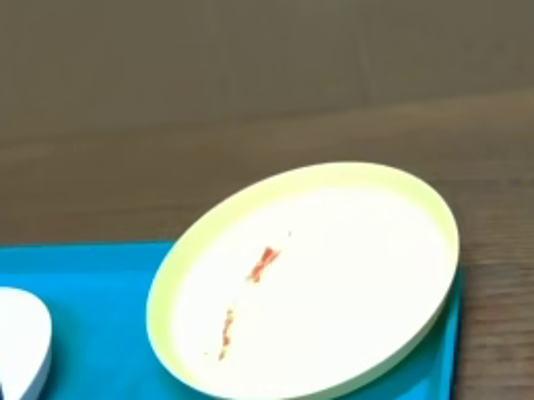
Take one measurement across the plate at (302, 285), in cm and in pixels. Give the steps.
True span: about 17.9 cm
Opposite edges: (158, 359), (450, 214)
Apparent span = sqrt((450 - 158)^2 + (359 - 214)^2) = 326 px
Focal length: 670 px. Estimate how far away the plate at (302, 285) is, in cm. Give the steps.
Depth = focal length * true span / apparent span = 670 * 17.9 / 326 = 36.8 cm
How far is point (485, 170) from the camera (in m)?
0.49
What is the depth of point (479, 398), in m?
0.31
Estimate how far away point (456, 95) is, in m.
0.62
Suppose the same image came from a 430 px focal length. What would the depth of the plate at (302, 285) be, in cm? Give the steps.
Depth = focal length * true span / apparent span = 430 * 17.9 / 326 = 23.6 cm
